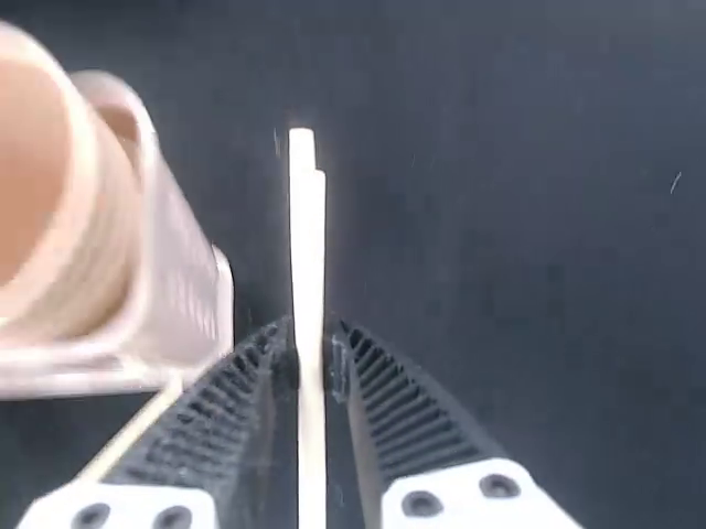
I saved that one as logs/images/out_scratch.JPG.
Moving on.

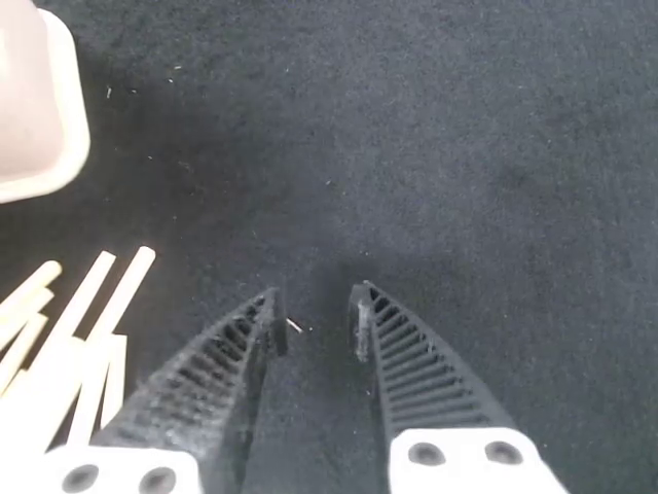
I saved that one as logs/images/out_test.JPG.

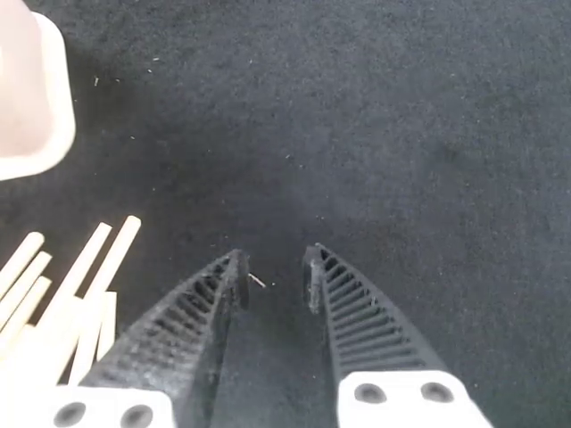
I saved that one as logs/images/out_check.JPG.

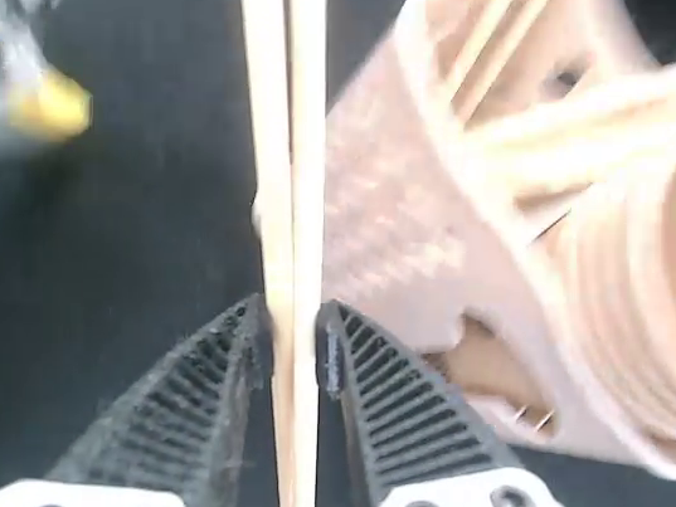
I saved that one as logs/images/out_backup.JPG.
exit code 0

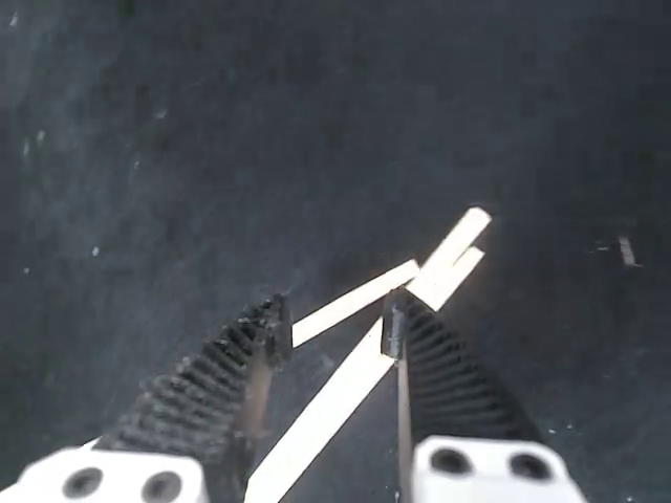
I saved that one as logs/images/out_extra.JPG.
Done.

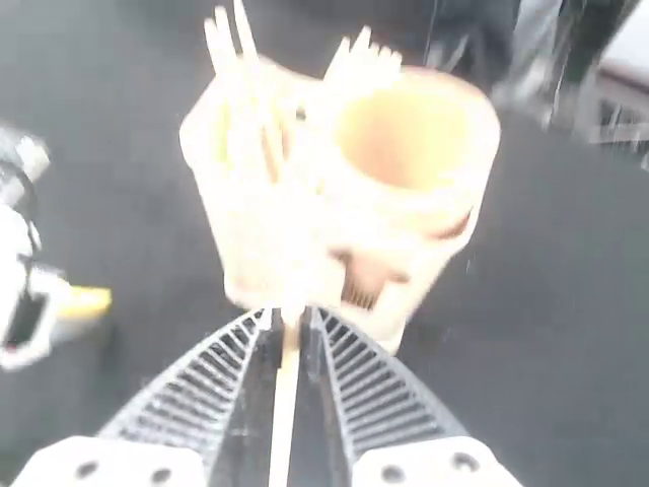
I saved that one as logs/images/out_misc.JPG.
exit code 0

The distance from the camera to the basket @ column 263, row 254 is 299 mm.
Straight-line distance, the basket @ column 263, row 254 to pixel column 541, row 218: 247 mm.
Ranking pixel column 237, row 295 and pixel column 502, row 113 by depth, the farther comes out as pixel column 502, row 113.
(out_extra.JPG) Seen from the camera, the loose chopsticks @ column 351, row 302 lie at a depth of 131 mm.
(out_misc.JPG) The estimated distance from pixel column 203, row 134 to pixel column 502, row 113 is 320 mm.
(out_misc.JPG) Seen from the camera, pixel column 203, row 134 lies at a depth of 254 mm.
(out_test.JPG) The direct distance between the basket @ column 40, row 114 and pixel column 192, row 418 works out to 125 mm.
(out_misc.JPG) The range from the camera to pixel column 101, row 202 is 381 mm.
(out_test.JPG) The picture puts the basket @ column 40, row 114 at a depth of 154 mm.
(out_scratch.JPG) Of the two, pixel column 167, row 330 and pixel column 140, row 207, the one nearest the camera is pixel column 140, row 207.
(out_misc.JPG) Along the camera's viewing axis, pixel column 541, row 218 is 397 mm out.
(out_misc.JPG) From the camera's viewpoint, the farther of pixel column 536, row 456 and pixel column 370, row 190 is pixel column 536, row 456.
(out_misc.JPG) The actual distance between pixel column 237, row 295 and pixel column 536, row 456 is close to 237 mm.
